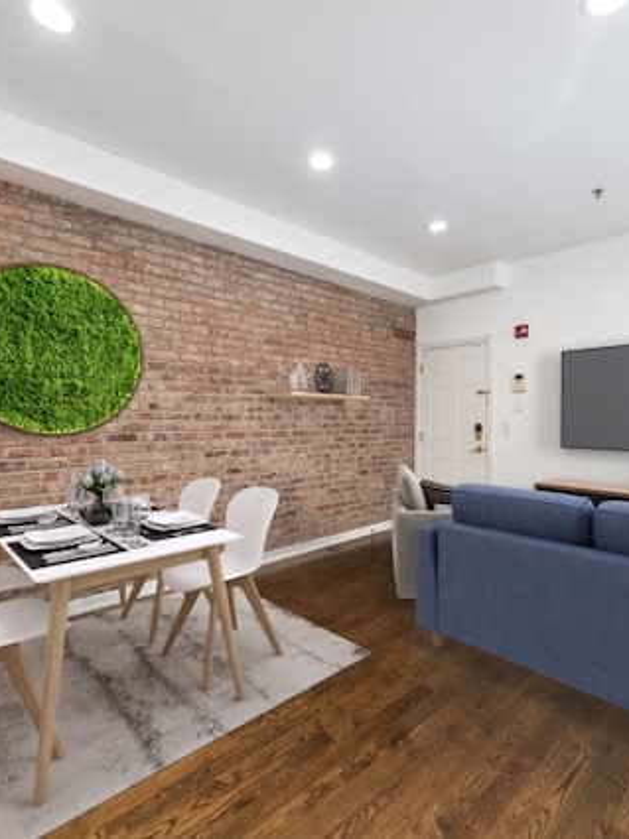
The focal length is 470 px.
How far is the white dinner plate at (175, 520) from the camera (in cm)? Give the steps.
Edge pixels: (142, 523), (207, 519)
Actual size ≈ 31.2 cm
Size in the image = √((207 − 142)² + (523 − 519)²) = 65 px
Distance from the camera = focal length × actual size / size in the image = 470 × 31.2 / 65 = 225.6 cm
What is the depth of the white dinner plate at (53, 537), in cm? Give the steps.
Edge pixels: (19, 542), (93, 532)
Actual size ≈ 31.6 cm
Size in the image = √((93 − 19)² + (542 − 532)²) = 75 px
Distance from the camera = focal length × actual size / size in the image = 470 × 31.6 / 75 = 198.0 cm
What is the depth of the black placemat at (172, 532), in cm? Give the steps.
Edge pixels: (139, 531), (216, 529)
Actual size ≈ 34.4 cm
Size in the image = √((216 − 139)² + (531 − 529)²) = 77 px
Distance from the camera = focal length × actual size / size in the image = 470 × 34.4 / 77 = 210.0 cm
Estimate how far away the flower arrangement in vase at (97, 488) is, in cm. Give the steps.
Edge pixels: (100, 459), (100, 525)
Actual size ≈ 32.8 cm
Size in the image = 525 − 459 = 66 px
Distance from the camera = focal length × actual size / size in the image = 470 × 32.8 / 66 = 233.6 cm
